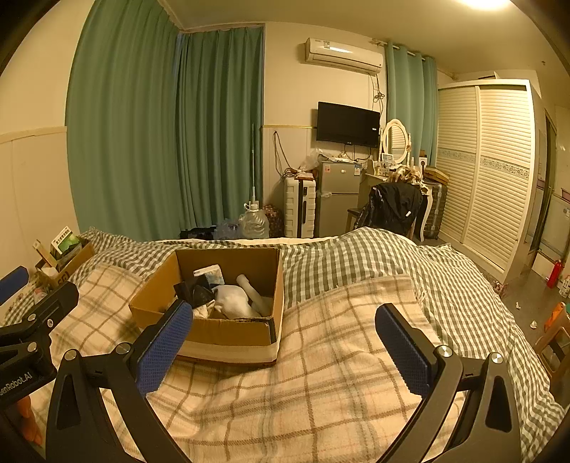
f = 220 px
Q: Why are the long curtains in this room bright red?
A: The long curtains are actually green, not bright red.
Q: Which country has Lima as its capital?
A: Peru
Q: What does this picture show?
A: A gripper's black jaws reach over a bed with a checked cover and an open cardboard box of items, in a bedroom with curtains, a screen and a wardrobe.
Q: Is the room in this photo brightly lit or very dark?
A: Brightly lit
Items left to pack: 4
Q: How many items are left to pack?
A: 4 items
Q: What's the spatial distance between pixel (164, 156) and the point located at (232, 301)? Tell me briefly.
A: roughly 6.4 ft
